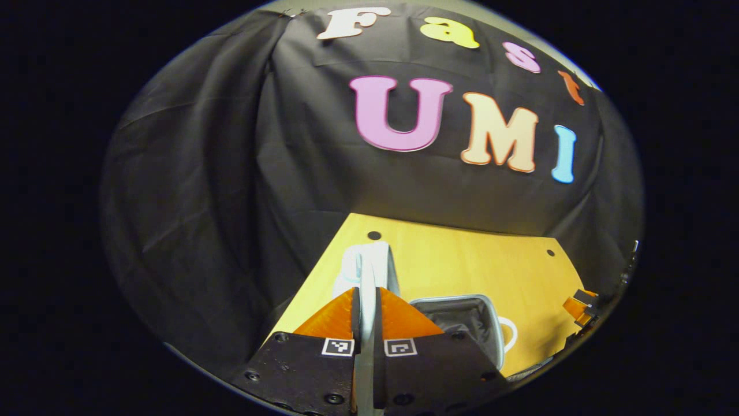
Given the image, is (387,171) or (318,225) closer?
(387,171)

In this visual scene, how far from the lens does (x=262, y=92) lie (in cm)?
48.5

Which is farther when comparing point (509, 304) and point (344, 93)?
point (344, 93)

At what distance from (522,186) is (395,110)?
0.580 meters

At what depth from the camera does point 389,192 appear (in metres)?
0.689

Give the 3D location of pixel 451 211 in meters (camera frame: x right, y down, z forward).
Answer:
(0.324, -0.005, 0.672)

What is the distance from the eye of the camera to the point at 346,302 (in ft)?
0.361

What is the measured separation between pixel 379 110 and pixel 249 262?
2.620 feet

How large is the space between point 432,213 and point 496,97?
57.5 cm

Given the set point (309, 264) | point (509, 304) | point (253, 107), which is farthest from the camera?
point (309, 264)

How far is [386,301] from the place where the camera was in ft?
0.374

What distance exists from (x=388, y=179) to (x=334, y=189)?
0.754 feet

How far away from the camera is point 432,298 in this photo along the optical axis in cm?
34.7

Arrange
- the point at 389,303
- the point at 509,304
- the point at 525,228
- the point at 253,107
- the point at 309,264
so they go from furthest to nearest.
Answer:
1. the point at 309,264
2. the point at 525,228
3. the point at 253,107
4. the point at 509,304
5. the point at 389,303

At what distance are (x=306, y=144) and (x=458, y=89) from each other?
1.935 feet

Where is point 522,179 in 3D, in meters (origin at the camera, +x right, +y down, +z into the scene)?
(0.592, -0.142, 0.521)

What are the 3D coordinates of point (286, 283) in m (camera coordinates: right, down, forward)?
(-0.442, 0.430, 0.849)

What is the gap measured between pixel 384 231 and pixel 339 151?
0.377m

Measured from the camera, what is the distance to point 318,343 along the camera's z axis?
0.199 ft

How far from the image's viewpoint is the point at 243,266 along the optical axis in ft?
1.868

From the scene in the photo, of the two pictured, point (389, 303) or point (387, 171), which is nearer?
point (389, 303)

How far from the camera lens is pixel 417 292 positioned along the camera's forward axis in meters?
0.439

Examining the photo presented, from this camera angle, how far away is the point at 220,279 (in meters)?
0.428
